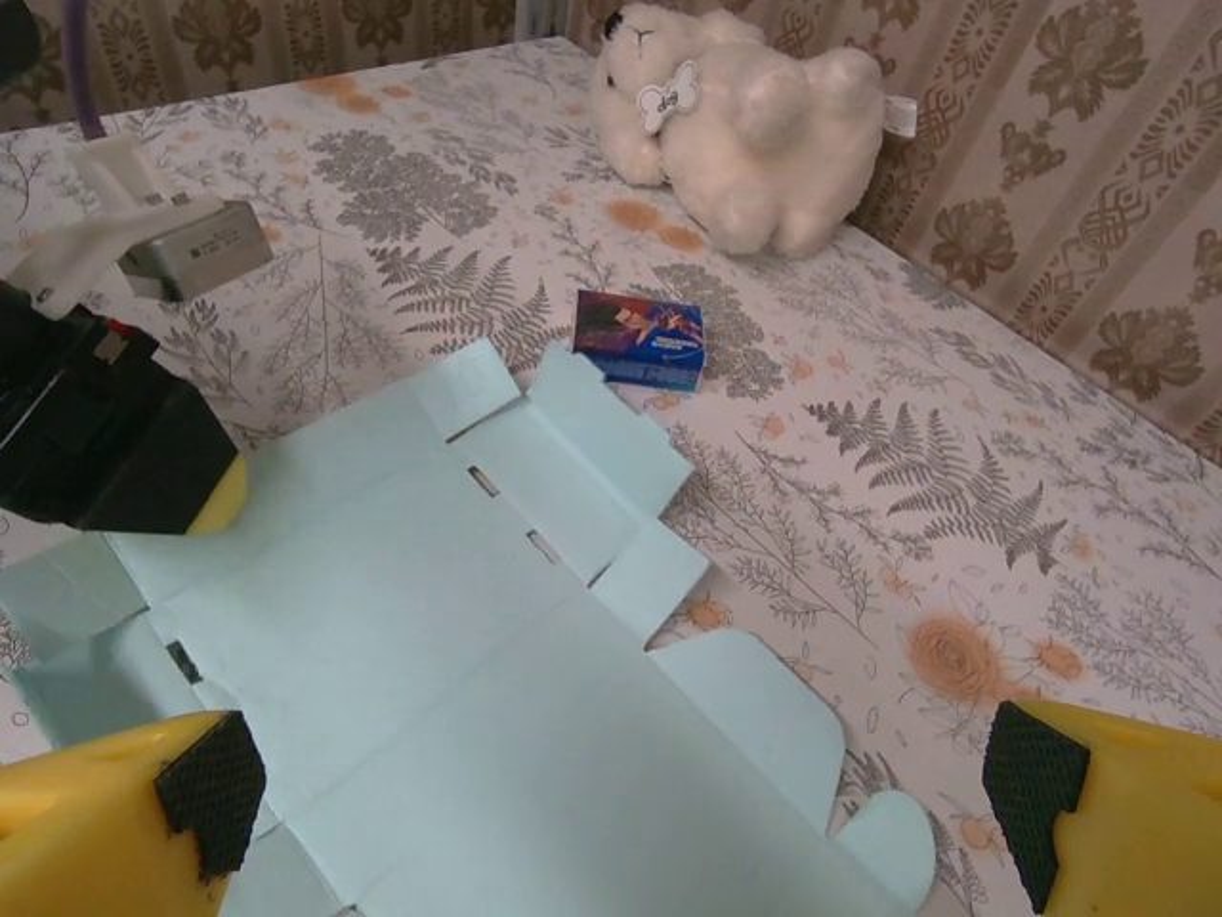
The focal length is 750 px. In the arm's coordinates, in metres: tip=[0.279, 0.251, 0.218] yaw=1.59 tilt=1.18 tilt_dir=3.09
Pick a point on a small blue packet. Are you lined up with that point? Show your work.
Small blue packet: pixel (642, 329)
Spot straight below the gripper: below the image
Offset right in the image: about 0.044 m
Offset up in the image: about 0.297 m
Image right, in the arm's axes = (cos(yaw), sin(yaw)) = (cos(1.59), sin(1.59)) = (-0.019, 1.000)
Image up, in the arm's axes = (-sin(yaw), cos(yaw)) = (-1.000, -0.019)
Move = offset right * image right + offset up * image up = 0.044 * (-0.019, 1.000) + 0.297 * (-1.000, -0.019) = (-0.298, 0.038) m
Goal = tip + move = (0.279, 0.251) + (-0.298, 0.038) = (-0.019, 0.289) m
Length of the move = sqrt((-0.298)^2 + 0.038^2) = 0.300 m
Lined up (within 0.02 m)? 0.300 >= 0.02, so no
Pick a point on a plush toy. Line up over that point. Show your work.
Plush toy: pixel (745, 115)
Spot straight below the gripper: below the image
Offset right in the image: about 0.096 m
Offset up in the image: about 0.415 m
Image right, in the arm's axes = (cos(yaw), sin(yaw)) = (cos(1.59), sin(1.59)) = (-0.019, 1.000)
Image up, in the arm's axes = (-sin(yaw), cos(yaw)) = (-1.000, -0.019)
Move = offset right * image right + offset up * image up = 0.096 * (-0.019, 1.000) + 0.415 * (-1.000, -0.019) = (-0.417, 0.088) m
Goal = tip + move = (0.279, 0.251) + (-0.417, 0.088) = (-0.138, 0.339) m
Length of the move = sqrt((-0.417)^2 + 0.088^2) = 0.426 m
Lined up to begin with (within 0.02 m)? 0.426 >= 0.02, so no
